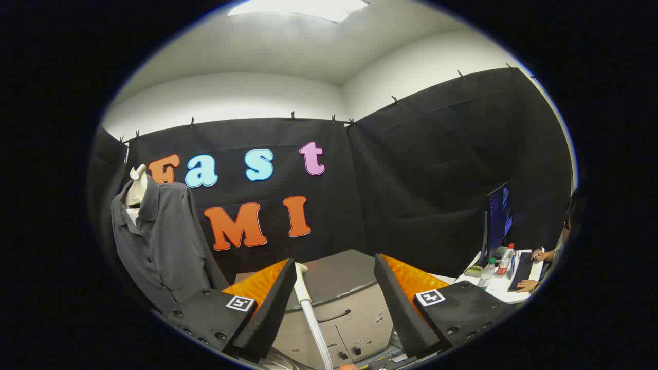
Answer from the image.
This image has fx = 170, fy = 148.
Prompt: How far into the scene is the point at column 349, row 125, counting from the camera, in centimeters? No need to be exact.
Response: 150

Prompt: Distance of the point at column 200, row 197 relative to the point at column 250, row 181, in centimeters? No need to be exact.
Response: 37

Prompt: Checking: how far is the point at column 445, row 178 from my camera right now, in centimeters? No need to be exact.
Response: 84

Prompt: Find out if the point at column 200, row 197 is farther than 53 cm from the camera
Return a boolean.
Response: true

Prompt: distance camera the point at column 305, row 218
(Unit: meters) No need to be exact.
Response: 1.18

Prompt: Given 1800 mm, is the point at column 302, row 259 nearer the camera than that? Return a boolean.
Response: true

